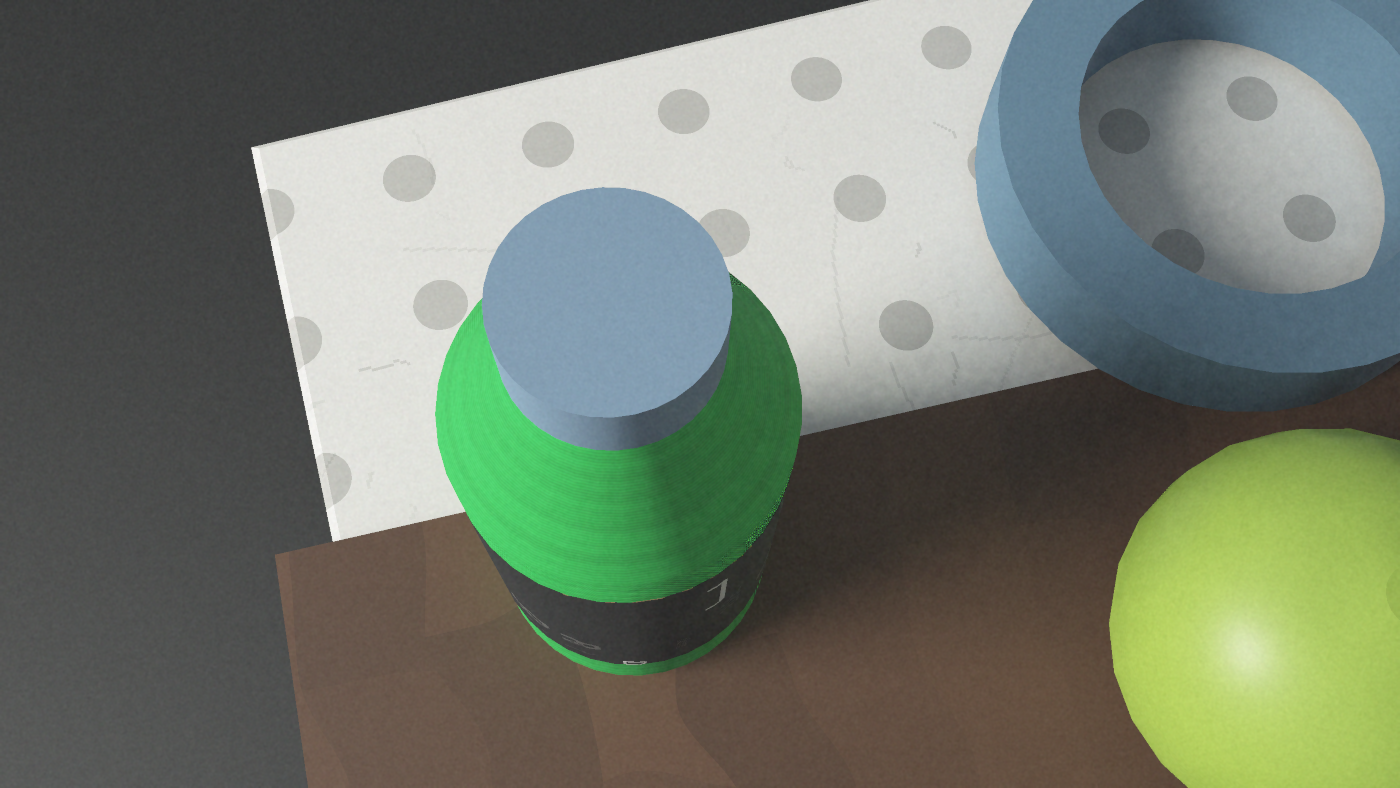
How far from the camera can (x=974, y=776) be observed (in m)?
0.272

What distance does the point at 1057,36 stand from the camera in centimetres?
30.0

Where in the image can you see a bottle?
(620, 429)

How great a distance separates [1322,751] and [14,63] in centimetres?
104.1

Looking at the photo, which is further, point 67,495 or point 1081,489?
point 67,495

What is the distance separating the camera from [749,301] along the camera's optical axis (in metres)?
0.203

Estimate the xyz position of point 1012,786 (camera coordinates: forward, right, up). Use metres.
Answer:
(0.271, 0.061, -0.076)

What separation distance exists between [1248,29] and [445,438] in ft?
0.738

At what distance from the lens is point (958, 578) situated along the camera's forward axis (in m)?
0.285

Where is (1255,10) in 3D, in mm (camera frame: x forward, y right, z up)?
(317, 126, 87)

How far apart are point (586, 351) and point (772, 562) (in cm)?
13.0

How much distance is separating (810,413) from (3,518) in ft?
2.535

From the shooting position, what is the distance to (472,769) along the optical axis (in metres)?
0.271

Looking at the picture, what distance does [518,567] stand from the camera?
0.669 ft

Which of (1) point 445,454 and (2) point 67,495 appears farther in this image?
(2) point 67,495

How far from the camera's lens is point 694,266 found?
0.168 meters

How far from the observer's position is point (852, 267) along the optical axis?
12.24 inches

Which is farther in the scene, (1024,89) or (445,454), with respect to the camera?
(1024,89)
